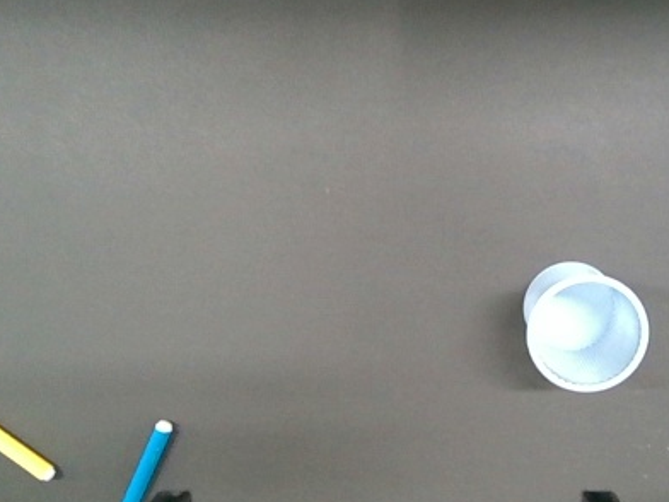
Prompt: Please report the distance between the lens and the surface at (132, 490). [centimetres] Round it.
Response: 65 cm

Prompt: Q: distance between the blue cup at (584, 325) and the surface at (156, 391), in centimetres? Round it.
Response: 40 cm

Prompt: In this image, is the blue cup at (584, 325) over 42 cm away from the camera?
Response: yes

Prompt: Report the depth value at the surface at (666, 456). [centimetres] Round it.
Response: 56 cm

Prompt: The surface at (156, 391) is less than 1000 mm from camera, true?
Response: yes

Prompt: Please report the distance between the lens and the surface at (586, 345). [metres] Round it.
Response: 0.55 m

